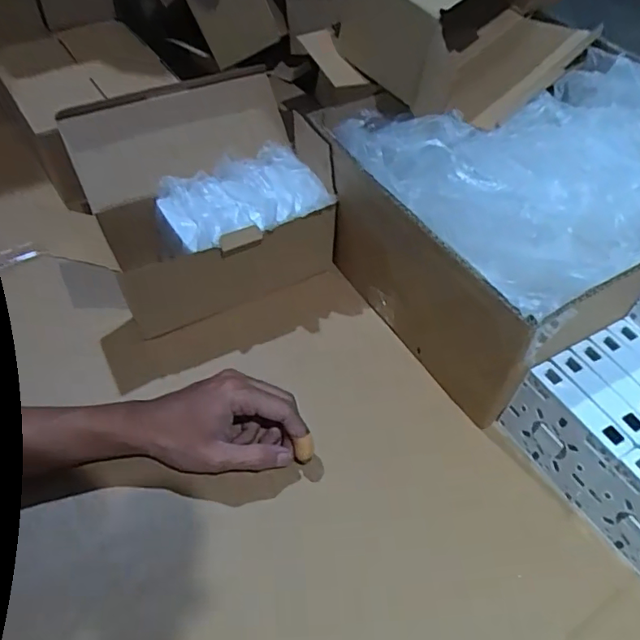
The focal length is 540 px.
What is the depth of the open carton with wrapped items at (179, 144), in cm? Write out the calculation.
Opposite edges: (166, 86), (250, 301)
Real size ≈ 23.1 cm
Size in pixels = √((250 - 166)² + (301 - 86)²) = 231 px
Distance = focal length × real size / size in pixels = 540 × 23.1 / 231 = 54.0 cm
